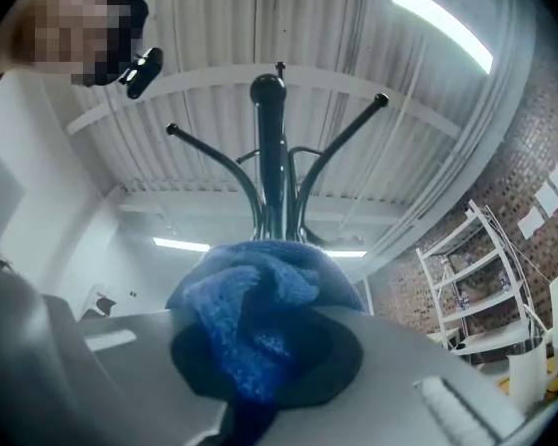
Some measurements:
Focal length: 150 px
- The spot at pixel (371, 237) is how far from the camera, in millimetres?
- 3119 millimetres
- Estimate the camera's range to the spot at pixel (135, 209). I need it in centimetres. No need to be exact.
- 209 centimetres
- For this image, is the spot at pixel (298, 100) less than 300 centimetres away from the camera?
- yes
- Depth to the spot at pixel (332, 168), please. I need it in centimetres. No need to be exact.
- 191 centimetres
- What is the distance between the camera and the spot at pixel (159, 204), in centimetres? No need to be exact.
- 209 centimetres
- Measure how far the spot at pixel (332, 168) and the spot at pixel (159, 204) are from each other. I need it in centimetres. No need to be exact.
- 276 centimetres
